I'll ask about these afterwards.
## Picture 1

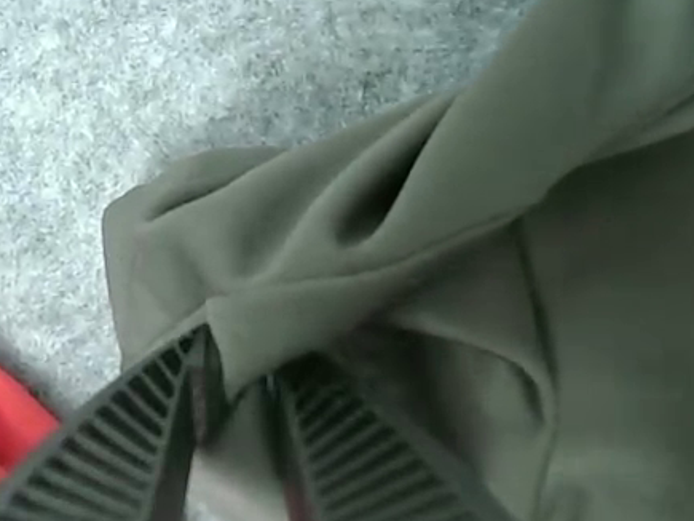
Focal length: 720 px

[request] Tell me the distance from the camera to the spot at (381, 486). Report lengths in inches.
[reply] roughly 3.6 inches
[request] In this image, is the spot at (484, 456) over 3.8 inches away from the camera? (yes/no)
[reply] yes
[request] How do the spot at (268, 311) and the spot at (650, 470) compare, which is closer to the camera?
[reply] the spot at (268, 311)
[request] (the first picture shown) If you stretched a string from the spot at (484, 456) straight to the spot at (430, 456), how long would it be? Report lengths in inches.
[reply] roughly 2.9 inches
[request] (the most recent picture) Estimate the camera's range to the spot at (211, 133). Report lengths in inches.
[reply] roughly 7.4 inches
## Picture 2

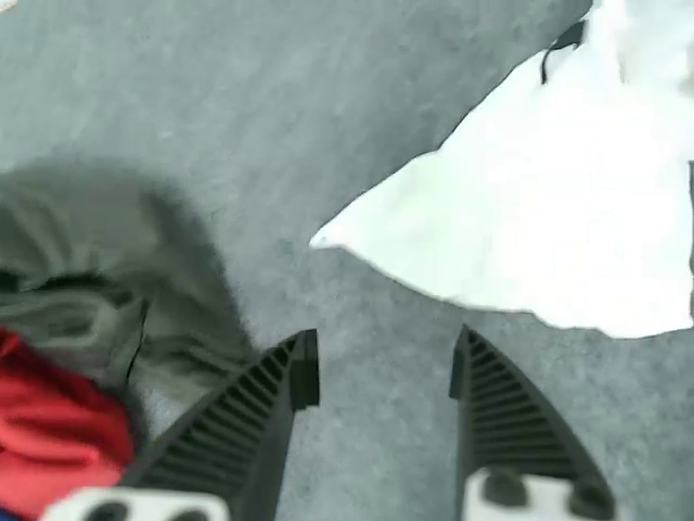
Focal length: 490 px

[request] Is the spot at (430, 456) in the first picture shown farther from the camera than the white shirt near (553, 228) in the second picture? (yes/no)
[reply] no
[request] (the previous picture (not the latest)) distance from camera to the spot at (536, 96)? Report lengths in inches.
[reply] roughly 5.4 inches
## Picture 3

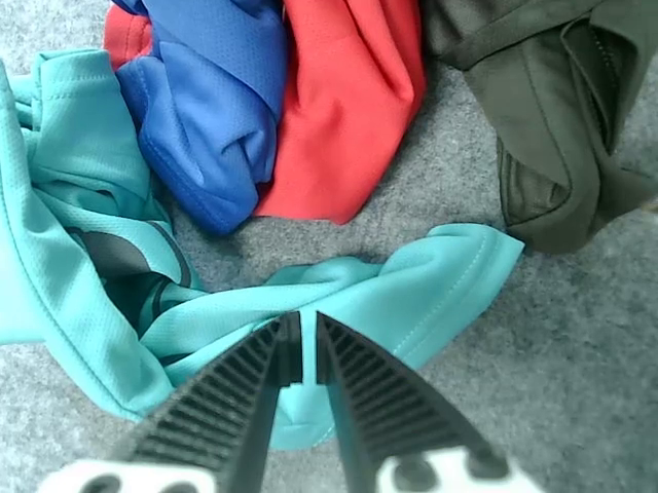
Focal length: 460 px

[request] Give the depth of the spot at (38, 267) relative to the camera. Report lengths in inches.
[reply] roughly 5.9 inches
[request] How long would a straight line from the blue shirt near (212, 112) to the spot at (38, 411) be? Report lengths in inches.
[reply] roughly 7.1 inches
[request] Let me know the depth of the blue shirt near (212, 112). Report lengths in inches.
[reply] roughly 6.4 inches
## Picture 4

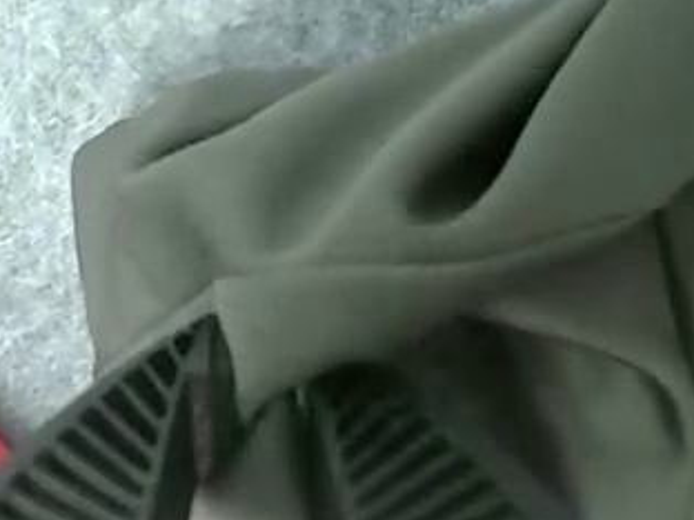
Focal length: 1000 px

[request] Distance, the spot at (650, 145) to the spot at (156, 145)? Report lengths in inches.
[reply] roughly 3.0 inches
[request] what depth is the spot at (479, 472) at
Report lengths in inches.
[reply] roughly 4.0 inches
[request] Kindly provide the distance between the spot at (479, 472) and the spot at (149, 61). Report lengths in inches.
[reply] roughly 4.6 inches
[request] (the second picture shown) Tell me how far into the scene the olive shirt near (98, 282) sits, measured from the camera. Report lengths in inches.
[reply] roughly 10.0 inches
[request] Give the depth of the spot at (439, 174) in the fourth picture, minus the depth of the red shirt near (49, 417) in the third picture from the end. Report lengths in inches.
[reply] -4.9 inches
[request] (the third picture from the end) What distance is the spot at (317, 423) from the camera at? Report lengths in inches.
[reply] roughly 11.5 inches
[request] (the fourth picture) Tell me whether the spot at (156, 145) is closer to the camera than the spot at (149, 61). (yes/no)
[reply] yes
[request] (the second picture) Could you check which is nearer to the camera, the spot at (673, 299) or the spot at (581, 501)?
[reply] the spot at (581, 501)
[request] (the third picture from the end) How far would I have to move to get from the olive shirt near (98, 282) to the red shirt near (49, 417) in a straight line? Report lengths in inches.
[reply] roughly 3.1 inches
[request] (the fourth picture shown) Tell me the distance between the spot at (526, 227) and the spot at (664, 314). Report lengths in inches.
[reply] roughly 1.5 inches
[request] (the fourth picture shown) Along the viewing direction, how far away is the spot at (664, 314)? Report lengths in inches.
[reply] roughly 6.3 inches
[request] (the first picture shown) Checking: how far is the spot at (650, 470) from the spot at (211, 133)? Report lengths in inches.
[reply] roughly 5.1 inches
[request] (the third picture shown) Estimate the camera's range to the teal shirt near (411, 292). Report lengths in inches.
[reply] roughly 6.8 inches
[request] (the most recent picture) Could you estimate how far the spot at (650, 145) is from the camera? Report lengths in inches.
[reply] roughly 5.6 inches
